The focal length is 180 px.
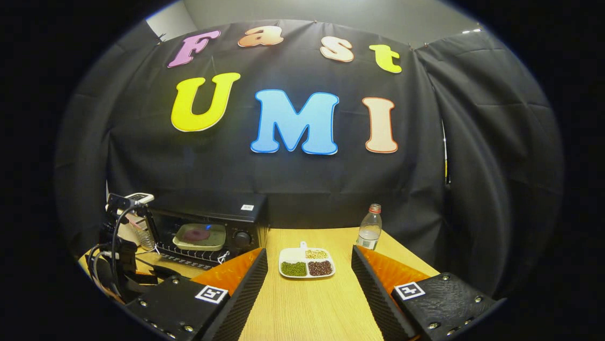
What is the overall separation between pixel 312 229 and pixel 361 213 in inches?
8.63

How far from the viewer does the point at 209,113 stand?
1.897 ft

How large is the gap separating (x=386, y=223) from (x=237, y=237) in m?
0.647

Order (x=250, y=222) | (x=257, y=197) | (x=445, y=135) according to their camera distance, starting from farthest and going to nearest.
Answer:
(x=445, y=135) > (x=257, y=197) > (x=250, y=222)

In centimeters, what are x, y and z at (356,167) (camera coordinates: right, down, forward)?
(21.4, -1.6, 65.2)

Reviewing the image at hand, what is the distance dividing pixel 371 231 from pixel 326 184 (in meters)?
0.288

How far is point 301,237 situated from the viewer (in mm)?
604

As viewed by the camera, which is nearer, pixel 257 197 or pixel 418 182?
pixel 257 197

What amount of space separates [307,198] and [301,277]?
34.0 cm

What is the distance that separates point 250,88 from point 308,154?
0.381 meters

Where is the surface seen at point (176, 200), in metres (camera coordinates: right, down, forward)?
(-0.389, 0.098, 0.415)

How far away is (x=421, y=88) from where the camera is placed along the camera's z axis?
66.3 centimetres

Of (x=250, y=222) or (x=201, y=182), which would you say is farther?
(x=201, y=182)

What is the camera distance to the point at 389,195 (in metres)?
0.679

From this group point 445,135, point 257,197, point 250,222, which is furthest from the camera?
point 445,135

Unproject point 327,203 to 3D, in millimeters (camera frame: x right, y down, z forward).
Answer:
(99, 144, 651)

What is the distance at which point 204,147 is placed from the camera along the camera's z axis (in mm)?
588

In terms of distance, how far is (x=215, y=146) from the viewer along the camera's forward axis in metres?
0.592

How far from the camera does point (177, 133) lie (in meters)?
0.570

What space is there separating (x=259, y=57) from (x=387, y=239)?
1.031 metres

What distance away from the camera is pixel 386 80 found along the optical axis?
0.659 metres

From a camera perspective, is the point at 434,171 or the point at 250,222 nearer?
the point at 250,222

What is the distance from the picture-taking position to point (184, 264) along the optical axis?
12.43 inches
